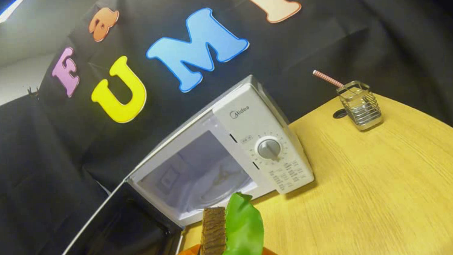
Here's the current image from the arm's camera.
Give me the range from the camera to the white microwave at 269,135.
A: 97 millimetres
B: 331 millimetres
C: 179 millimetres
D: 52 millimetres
B
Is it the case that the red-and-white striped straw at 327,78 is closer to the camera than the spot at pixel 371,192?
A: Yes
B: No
B
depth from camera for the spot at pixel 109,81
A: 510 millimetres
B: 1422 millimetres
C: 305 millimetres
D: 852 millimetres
D
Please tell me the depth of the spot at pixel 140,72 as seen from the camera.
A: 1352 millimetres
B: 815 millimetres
B
